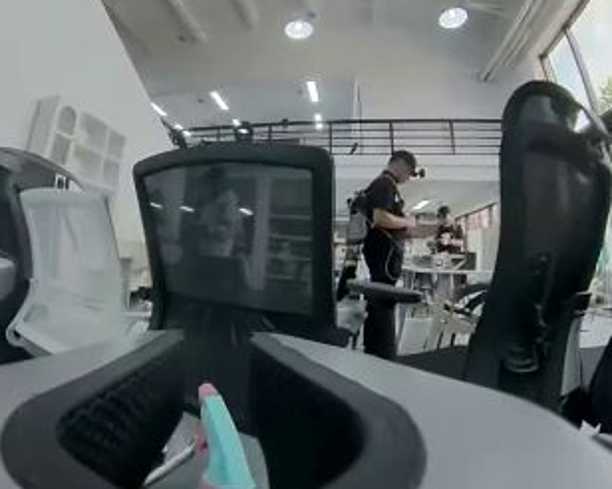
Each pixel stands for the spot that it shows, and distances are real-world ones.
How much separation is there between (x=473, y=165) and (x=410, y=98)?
163.6 cm

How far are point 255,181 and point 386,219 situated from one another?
1597mm

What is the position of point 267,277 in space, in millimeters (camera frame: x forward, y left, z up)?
(609, 76, -67)

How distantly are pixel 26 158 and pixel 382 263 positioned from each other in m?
2.073

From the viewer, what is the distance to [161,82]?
571.8 centimetres

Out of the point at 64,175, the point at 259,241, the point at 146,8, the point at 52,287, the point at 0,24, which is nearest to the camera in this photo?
the point at 259,241

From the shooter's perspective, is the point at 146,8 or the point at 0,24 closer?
the point at 0,24

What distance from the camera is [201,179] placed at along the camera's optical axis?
0.560 m

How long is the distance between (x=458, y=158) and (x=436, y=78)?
1611mm

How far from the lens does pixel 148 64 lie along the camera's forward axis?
5617 millimetres

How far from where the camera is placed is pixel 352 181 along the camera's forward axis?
5168 millimetres

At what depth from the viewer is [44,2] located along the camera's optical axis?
4.821 feet

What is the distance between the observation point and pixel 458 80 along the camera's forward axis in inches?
195.79

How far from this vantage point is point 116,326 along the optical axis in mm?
689

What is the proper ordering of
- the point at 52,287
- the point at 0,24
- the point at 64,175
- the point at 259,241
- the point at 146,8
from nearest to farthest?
1. the point at 259,241
2. the point at 52,287
3. the point at 64,175
4. the point at 0,24
5. the point at 146,8

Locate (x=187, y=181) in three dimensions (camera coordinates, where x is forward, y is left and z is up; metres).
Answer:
(0.571, 0.239, 0.126)

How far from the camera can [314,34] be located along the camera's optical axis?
5.229 metres

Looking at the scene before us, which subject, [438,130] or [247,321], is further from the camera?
[438,130]

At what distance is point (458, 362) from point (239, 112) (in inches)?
248.87

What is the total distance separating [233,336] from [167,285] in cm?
21.8

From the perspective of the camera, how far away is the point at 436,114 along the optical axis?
16.756 feet

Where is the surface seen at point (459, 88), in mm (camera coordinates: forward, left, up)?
(4981, -2914, 2632)

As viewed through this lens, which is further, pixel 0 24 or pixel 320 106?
pixel 320 106
